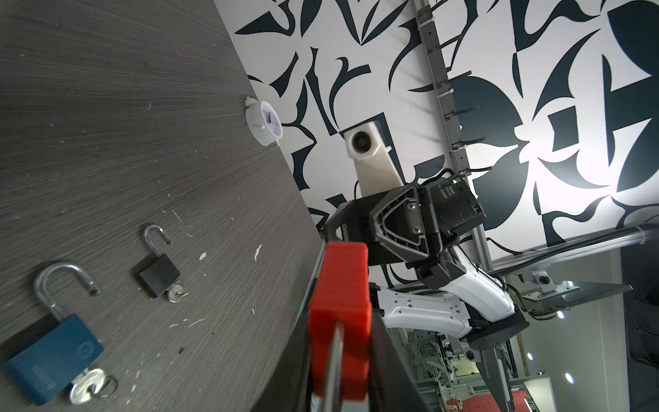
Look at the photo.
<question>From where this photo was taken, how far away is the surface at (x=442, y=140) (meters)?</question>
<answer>0.638 meters</answer>
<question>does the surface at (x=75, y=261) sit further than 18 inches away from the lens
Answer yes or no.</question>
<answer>No</answer>
